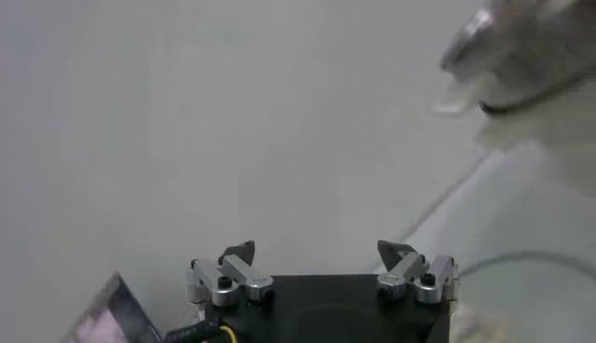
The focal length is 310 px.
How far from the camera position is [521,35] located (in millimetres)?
230

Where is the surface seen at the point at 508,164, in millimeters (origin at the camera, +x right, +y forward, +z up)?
(359, 524, 17)

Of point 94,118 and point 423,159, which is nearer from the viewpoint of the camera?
point 423,159

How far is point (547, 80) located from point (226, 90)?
1.838ft

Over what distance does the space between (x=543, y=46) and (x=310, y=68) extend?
1.478 feet

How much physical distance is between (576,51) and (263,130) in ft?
1.735

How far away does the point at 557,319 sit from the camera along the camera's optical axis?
0.276 metres

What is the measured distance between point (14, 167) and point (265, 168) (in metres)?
0.652

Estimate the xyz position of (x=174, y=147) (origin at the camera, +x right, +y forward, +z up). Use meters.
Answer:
(-0.290, 0.701, 0.061)

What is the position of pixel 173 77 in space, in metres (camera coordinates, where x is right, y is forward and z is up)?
(-0.281, 0.673, 0.213)

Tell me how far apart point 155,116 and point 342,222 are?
1.589 ft

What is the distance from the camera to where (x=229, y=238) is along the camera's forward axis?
722 millimetres

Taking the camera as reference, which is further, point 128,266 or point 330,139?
point 128,266

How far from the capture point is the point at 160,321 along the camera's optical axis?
2.592 ft

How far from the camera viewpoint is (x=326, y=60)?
0.621 metres

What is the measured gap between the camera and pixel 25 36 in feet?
2.268

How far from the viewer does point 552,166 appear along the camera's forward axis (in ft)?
1.398

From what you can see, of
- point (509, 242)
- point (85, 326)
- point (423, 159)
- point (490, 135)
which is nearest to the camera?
point (490, 135)

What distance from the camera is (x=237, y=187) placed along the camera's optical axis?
69.7cm

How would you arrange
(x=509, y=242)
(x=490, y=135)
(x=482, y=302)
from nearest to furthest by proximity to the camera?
(x=490, y=135)
(x=482, y=302)
(x=509, y=242)

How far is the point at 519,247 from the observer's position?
1.231 feet

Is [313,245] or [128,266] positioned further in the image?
[128,266]

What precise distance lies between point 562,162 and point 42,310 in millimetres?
1180
